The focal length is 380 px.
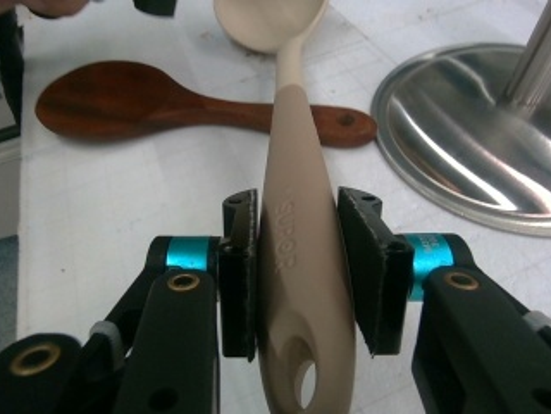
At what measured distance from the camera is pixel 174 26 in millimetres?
306

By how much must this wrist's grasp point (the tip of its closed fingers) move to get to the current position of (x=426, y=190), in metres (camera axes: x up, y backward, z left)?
(0.014, -0.074, -0.070)

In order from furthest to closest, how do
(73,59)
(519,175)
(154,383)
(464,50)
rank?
(73,59) → (464,50) → (519,175) → (154,383)

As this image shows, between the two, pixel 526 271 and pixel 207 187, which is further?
pixel 207 187

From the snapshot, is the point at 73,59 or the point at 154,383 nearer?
the point at 154,383

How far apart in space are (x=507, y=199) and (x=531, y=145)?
38mm

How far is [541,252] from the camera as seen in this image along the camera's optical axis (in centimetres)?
16.6

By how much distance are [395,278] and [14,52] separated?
324 millimetres

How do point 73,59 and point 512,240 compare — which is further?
point 73,59

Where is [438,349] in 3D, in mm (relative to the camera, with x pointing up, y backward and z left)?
(-24, -65, -28)

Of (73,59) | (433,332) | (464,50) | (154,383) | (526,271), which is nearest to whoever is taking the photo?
(154,383)

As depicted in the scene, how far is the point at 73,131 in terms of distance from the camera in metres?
0.222

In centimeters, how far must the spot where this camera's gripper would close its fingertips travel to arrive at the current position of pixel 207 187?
10.0

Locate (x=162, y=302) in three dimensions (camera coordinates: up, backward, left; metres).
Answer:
(-0.016, -0.061, 0.019)

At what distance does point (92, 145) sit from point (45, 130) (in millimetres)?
43

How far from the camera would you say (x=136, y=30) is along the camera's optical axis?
1.011ft

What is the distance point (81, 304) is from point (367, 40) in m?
0.248

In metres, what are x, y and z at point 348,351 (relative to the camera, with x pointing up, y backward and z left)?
(-0.027, -0.070, -0.014)

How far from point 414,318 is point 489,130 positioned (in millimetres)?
116

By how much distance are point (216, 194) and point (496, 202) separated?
0.137 m

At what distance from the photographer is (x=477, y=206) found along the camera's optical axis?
17.8 cm

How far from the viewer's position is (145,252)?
181 millimetres

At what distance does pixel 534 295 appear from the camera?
0.155 m

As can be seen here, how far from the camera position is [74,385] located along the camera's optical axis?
0.161 ft

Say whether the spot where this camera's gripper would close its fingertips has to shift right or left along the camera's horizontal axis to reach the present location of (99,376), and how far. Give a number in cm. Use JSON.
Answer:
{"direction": "left", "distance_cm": 3.1}

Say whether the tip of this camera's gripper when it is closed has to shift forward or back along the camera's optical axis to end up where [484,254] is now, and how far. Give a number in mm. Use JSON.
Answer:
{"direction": "forward", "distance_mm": 55}

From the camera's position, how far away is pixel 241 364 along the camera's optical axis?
0.482ft
